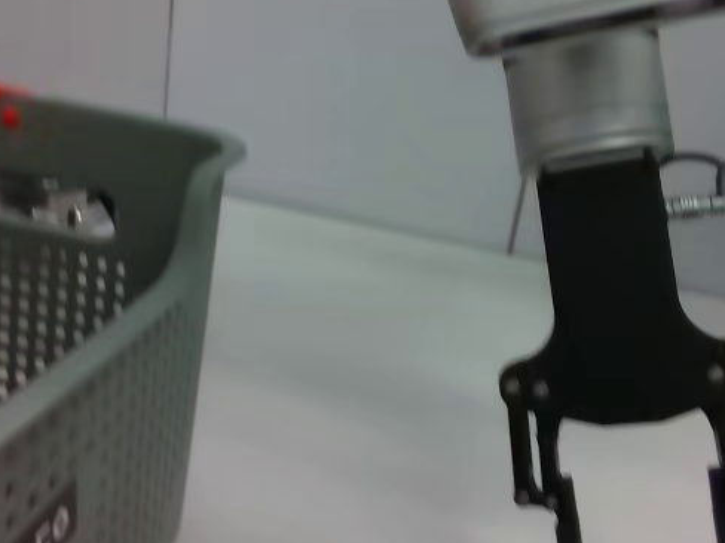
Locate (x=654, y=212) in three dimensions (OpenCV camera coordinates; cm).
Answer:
(10.7, -2.2, 33.6)

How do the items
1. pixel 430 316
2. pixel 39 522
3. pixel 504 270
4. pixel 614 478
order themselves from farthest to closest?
pixel 504 270, pixel 430 316, pixel 614 478, pixel 39 522

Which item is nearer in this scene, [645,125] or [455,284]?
[645,125]

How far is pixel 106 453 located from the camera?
0.29m

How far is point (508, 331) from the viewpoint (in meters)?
0.71

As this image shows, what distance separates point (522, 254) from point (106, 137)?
565 mm

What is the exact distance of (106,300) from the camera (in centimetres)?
42.5

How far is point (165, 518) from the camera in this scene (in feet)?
1.25

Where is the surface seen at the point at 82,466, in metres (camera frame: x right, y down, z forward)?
(-0.085, 0.059, 0.276)

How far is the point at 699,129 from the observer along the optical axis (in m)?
0.82

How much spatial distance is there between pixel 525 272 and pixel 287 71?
0.31 m

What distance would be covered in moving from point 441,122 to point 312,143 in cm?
13.4

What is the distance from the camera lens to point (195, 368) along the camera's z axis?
37.5 centimetres

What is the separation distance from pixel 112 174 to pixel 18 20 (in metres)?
0.63

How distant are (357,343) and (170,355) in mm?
324

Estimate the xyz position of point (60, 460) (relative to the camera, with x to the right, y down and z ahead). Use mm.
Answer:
(-86, 54, 260)

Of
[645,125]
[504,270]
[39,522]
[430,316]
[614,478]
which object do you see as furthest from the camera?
[504,270]

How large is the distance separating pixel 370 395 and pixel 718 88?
0.45 metres

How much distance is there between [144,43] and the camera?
3.005ft

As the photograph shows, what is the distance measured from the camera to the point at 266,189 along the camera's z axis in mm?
944

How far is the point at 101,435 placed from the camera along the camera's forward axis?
285 mm

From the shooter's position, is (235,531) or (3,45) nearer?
(235,531)
